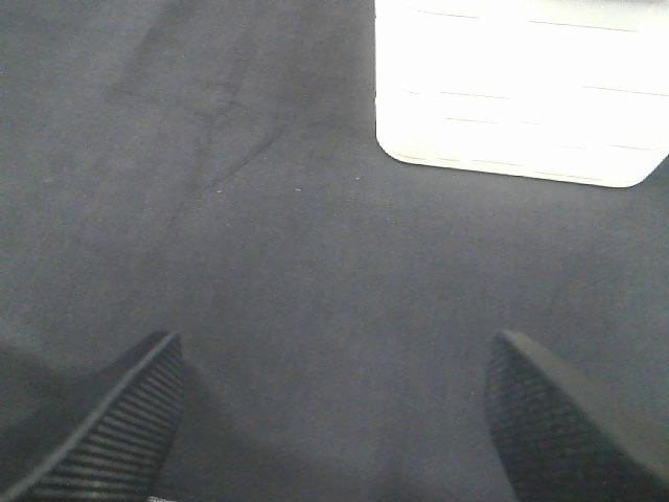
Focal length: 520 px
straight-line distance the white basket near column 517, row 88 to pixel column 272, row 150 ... 19.7 cm
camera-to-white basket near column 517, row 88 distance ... 33.3 cm
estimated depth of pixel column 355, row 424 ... 31.4 cm
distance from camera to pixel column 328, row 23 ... 52.6 cm
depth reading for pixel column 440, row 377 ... 32.9 cm
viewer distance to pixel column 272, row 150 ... 43.4 cm
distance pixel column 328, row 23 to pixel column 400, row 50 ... 22.5 cm
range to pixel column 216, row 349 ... 34.0 cm
